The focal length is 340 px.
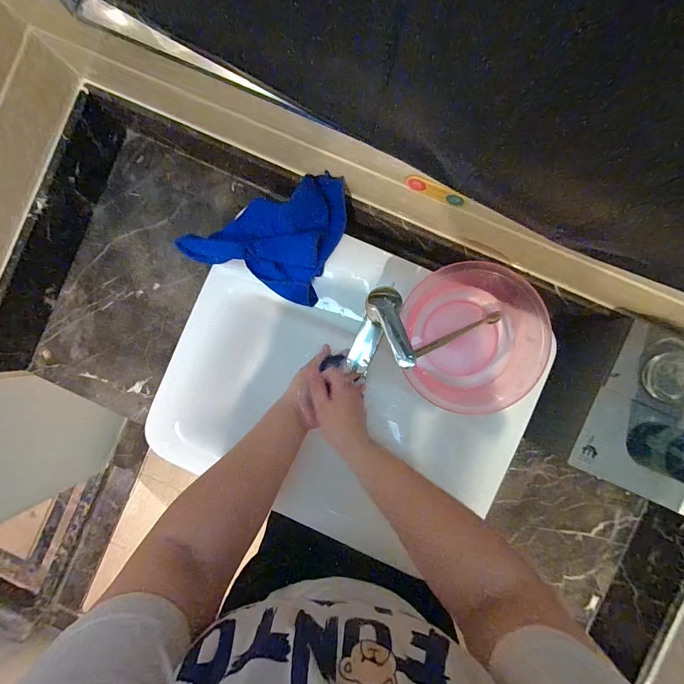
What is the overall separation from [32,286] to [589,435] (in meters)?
0.959

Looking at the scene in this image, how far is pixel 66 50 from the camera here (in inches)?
20.33

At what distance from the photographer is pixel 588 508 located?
0.630 metres

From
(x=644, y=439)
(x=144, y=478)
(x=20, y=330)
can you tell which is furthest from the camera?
(x=144, y=478)

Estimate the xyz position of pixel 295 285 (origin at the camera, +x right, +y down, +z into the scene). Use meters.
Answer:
(-0.072, -0.087, 0.525)

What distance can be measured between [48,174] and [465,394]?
77.2 cm

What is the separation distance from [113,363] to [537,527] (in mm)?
865

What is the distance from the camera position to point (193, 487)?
36.0 cm

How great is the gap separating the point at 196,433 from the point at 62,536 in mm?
1262

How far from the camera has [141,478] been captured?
1371mm

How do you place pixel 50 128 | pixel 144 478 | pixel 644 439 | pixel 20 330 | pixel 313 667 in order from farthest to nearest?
pixel 144 478 > pixel 20 330 > pixel 50 128 > pixel 644 439 > pixel 313 667

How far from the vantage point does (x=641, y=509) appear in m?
0.616

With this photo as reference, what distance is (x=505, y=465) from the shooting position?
1.748 feet

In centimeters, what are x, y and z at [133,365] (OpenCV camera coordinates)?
(-40.6, 4.7, 65.8)

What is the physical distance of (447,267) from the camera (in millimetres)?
471

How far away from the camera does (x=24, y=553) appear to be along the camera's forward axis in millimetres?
1455

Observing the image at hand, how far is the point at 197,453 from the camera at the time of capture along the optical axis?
580 millimetres

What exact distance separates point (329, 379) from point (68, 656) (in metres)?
0.349

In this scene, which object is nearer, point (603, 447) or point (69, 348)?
point (603, 447)

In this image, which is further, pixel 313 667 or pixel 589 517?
pixel 589 517

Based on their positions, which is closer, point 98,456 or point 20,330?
point 20,330

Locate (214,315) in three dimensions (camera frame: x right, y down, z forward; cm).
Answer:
(-20.7, -4.2, 55.0)

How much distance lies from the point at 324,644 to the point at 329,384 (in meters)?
0.291
